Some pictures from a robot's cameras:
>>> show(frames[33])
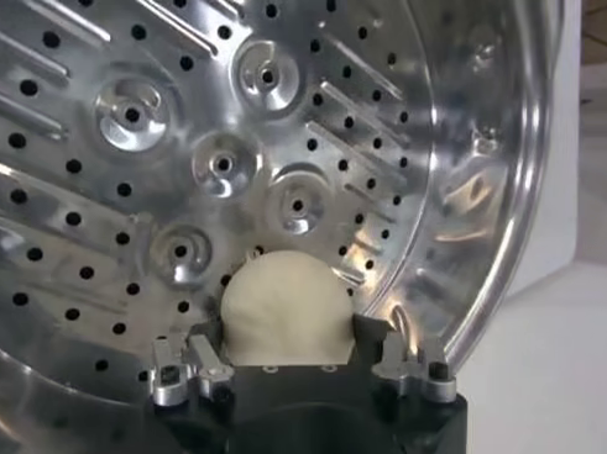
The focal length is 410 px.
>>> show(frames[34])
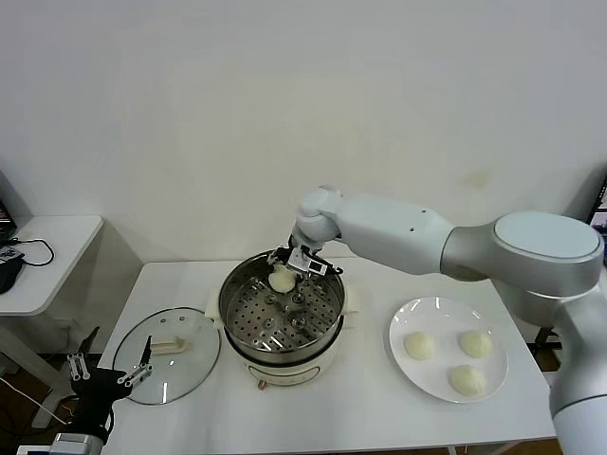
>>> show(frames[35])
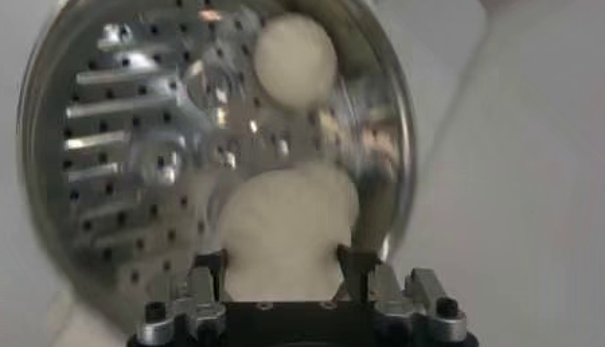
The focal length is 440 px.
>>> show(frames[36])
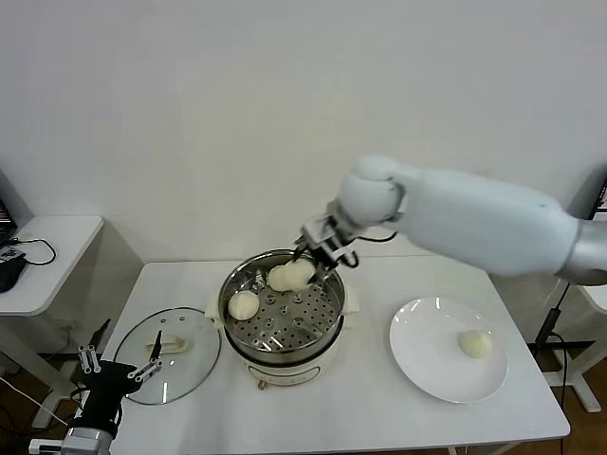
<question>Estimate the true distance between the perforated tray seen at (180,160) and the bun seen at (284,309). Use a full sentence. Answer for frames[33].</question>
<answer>The real-world distance between the perforated tray seen at (180,160) and the bun seen at (284,309) is approximately 9.8 centimeters.</answer>
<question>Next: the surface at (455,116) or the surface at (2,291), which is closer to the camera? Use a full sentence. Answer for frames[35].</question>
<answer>Out of the surface at (455,116) and the surface at (2,291), closest to the camera is the surface at (2,291).</answer>
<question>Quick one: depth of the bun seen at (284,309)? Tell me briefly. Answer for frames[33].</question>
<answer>The bun seen at (284,309) sits 22.8 centimeters from the camera.</answer>
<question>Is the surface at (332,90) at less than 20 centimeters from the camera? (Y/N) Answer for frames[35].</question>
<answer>N</answer>
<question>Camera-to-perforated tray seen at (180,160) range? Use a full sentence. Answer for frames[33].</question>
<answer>Measured from the camera, the perforated tray seen at (180,160) is 19.5 centimeters away.</answer>
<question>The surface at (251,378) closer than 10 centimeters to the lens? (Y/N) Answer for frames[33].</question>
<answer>N</answer>
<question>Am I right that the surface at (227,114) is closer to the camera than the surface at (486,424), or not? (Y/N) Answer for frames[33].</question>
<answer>Y</answer>
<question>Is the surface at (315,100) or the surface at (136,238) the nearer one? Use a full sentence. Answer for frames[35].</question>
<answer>Measured from the camera, the closer of the surface at (315,100) and the surface at (136,238) is the surface at (136,238).</answer>
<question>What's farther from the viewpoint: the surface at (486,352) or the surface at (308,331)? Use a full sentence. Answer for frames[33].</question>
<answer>Comparing the surface at (308,331) and the surface at (486,352), the more distant object is the surface at (486,352).</answer>
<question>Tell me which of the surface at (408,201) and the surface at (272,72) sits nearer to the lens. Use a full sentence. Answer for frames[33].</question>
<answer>Measured from the camera, the closer of the surface at (408,201) and the surface at (272,72) is the surface at (272,72).</answer>
